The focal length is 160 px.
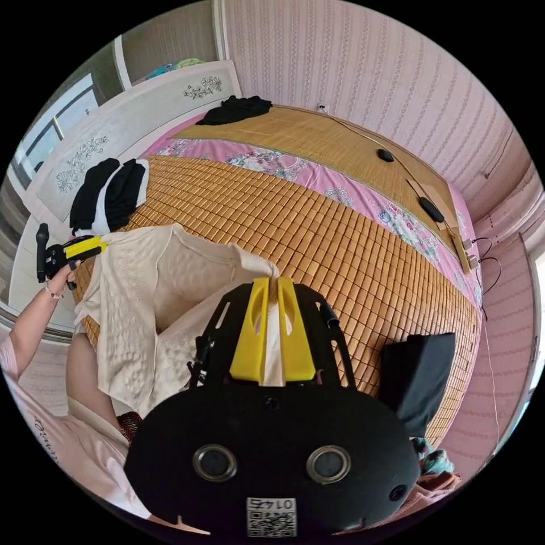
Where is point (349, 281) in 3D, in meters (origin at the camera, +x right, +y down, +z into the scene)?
(0.203, 0.008, 0.403)

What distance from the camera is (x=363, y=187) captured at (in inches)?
21.10

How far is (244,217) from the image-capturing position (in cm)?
46.3

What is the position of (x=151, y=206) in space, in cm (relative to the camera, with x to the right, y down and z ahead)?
(-49.4, -28.6, 49.0)

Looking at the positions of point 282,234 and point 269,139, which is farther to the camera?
point 269,139

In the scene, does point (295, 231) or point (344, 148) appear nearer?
point (295, 231)

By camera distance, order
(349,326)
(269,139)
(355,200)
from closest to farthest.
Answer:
(349,326)
(355,200)
(269,139)

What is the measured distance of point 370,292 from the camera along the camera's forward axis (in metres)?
0.392

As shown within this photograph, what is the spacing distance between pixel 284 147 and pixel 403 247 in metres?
0.683

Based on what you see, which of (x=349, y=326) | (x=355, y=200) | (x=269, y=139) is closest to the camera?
(x=349, y=326)

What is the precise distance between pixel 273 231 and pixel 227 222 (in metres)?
0.146

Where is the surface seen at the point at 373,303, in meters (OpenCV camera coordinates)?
(0.270, 0.068, 0.383)

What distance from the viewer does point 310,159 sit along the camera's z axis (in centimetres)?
58.7

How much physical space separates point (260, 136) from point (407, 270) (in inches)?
37.15

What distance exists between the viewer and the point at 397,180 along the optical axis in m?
0.579

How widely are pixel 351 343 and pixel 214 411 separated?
1.280 ft

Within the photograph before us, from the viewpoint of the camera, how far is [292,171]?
0.551 m

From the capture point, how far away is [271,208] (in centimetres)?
47.6

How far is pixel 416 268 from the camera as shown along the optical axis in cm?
41.8

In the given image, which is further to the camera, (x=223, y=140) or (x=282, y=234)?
(x=223, y=140)

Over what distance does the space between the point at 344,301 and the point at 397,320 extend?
0.589ft

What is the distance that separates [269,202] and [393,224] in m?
0.459

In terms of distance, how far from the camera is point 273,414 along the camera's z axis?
0.041 m
